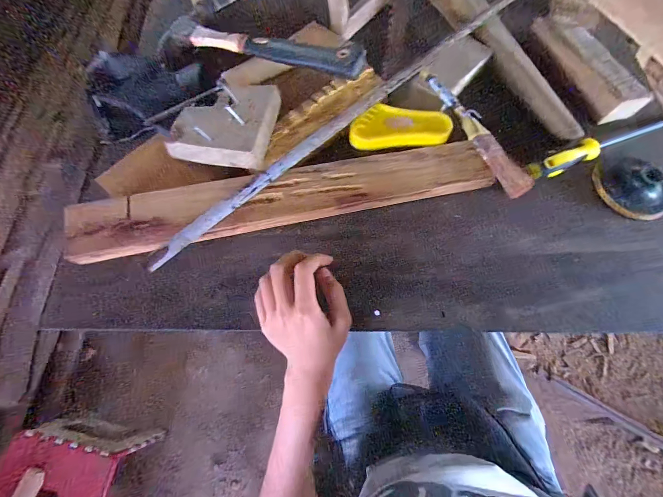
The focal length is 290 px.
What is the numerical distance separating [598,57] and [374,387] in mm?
586

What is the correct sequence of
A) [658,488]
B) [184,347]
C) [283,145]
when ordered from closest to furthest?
[184,347] < [283,145] < [658,488]

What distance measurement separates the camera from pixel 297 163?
1.099 feet

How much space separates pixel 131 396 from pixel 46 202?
0.585ft

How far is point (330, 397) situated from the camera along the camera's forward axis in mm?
454

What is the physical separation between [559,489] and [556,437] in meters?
0.679

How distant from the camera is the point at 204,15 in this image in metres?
0.450

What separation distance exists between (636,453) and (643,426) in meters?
0.081

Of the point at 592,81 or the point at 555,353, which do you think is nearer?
the point at 592,81

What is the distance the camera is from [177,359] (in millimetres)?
293

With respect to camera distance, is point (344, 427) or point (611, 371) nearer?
point (344, 427)

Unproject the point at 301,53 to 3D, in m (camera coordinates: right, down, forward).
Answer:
(-0.037, -0.244, 0.367)

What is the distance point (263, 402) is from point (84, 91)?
39.8 cm

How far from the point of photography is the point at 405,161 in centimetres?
35.7

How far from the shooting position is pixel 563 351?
102.1 cm

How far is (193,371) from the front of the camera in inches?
11.88

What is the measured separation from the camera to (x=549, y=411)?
3.117 feet

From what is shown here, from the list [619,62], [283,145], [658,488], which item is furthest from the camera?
[658,488]

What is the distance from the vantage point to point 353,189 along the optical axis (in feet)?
1.148

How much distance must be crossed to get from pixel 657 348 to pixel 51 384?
5.127 feet

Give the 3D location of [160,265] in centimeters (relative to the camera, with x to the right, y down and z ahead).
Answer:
(-16.8, 1.6, 28.9)

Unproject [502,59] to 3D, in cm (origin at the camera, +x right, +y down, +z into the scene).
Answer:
(24.4, -26.9, 41.8)

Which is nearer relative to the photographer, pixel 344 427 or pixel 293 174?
pixel 293 174
